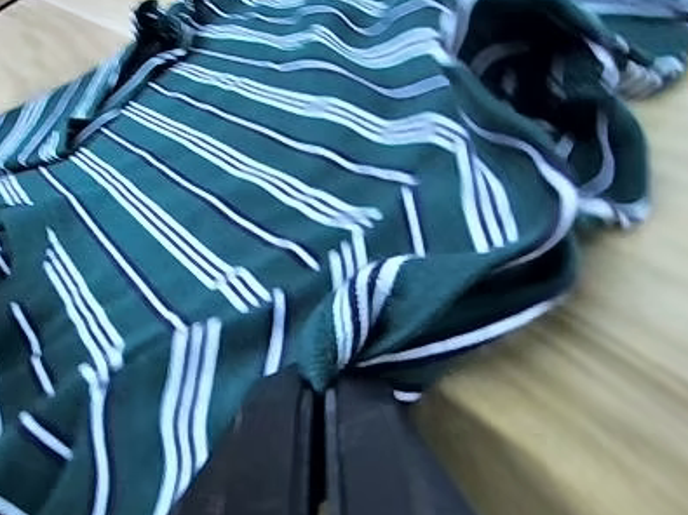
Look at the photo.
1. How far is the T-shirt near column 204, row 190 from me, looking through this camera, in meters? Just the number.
0.188
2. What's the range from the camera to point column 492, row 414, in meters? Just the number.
0.093
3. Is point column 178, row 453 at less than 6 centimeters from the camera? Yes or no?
No.
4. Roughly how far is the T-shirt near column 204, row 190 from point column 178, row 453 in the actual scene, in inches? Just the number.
4.2
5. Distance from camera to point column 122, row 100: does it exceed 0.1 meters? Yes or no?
Yes.
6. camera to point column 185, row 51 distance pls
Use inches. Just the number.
12.3
